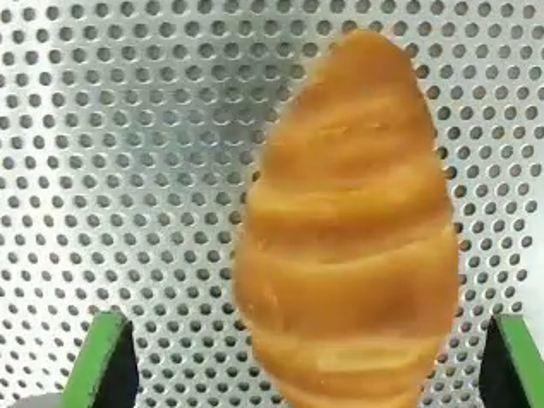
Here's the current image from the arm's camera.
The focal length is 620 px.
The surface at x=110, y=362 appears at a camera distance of 12.0 centimeters.
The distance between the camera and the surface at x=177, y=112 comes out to 19.5 centimeters.
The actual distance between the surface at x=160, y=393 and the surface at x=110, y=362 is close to 12.1 centimeters.
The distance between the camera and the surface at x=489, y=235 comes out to 21.5 centimeters.
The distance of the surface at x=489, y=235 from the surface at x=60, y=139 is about 15.3 centimeters.
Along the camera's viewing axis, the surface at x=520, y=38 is 19.0 centimeters out.
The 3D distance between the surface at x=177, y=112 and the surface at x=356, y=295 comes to 8.1 centimeters.
